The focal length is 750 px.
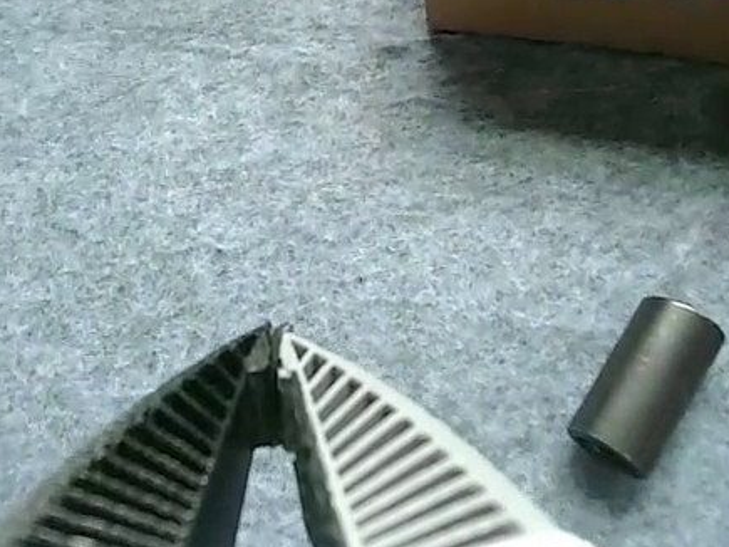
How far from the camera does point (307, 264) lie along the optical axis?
7.48 inches

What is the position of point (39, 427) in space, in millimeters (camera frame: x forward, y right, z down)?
(186, -81, 38)

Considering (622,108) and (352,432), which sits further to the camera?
(622,108)

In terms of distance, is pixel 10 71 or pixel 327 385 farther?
pixel 10 71

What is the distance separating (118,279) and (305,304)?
0.170ft

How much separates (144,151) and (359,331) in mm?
81

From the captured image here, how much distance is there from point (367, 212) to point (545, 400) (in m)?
0.06

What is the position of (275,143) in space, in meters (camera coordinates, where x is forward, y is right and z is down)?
(0.203, -0.024, -0.035)

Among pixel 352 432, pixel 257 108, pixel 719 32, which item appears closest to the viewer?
pixel 352 432

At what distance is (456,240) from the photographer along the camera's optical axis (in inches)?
7.34

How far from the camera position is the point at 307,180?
0.20 metres

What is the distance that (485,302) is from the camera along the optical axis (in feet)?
0.59

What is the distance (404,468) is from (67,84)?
176 mm

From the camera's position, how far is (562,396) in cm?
17.2

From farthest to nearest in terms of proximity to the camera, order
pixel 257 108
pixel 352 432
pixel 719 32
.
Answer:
pixel 257 108 > pixel 719 32 > pixel 352 432

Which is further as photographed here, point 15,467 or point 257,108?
point 257,108

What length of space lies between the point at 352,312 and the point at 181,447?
93mm

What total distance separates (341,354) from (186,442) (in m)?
0.09

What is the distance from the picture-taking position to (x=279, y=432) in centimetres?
12.0

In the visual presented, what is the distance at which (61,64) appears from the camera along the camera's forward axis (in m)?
0.22

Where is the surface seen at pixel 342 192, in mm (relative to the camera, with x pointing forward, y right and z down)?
(195, -6, -21)

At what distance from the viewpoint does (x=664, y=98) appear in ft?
0.63

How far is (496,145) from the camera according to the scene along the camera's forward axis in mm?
193
